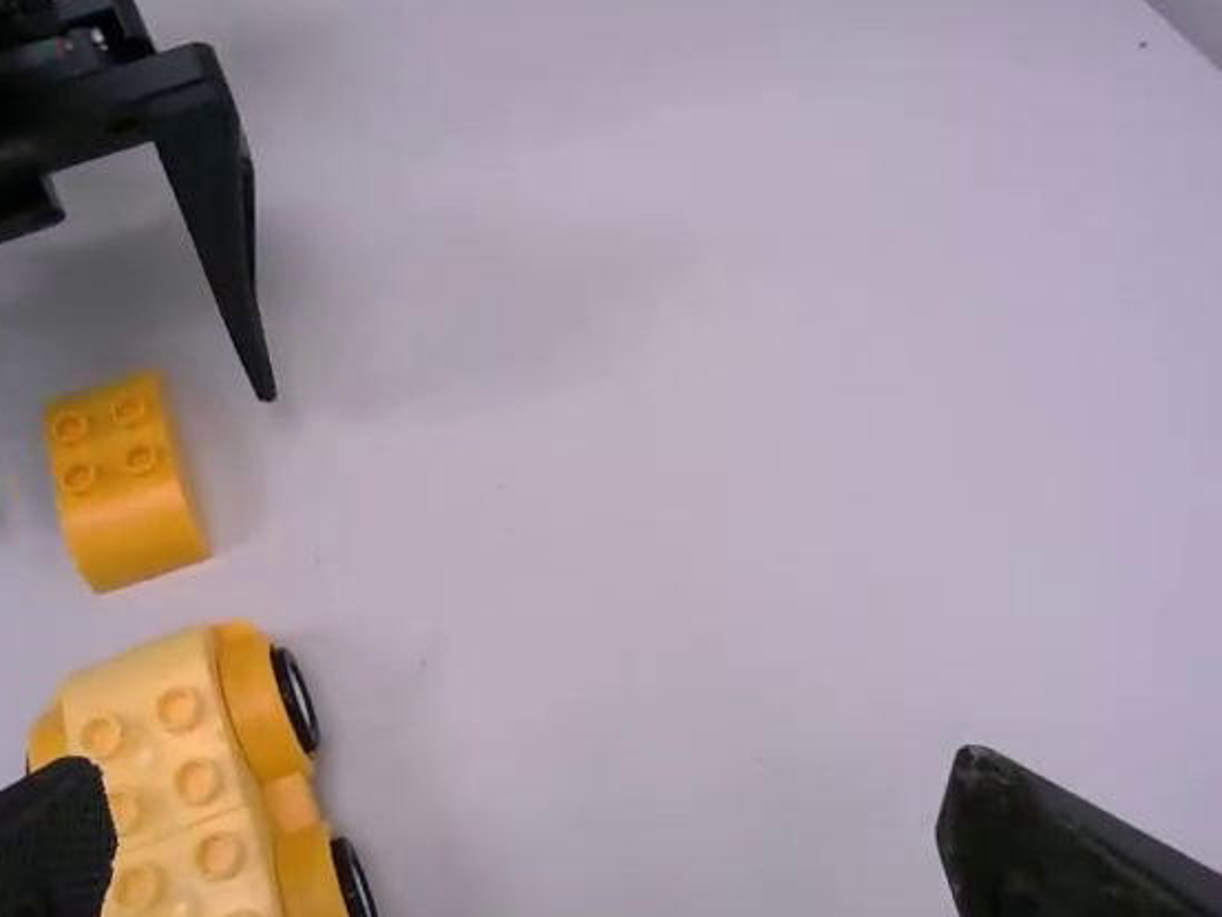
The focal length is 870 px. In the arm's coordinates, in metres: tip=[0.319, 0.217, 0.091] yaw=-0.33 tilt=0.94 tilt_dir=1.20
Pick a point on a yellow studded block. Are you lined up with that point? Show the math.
Yellow studded block: pixel (129, 518)
Going straight down, the gripper lands at: (502, 878)
Error right in the picture ≈ -0.099 m
Error up in the picture ≈ 0.086 m
Picture right, in the arm's axes = (cos(yaw), sin(yaw)) = (cos(-0.33), sin(-0.33)) = (0.946, -0.324)
Picture up, in the arm's axes = (-sin(yaw), cos(yaw)) = (0.324, 0.946)
Move = error right × picture right + error up × picture up = -0.099 × (0.946, -0.324) + 0.086 × (0.324, 0.946) = (-0.066, 0.113) m
Target = tip + move = (0.319, 0.217) + (-0.066, 0.113) = (0.253, 0.330) m
Length of the move = √((-0.066)² + 0.113²) = 0.131 m
Lined up (within 0.02 m)? 0.131 ≥ 0.02, so no
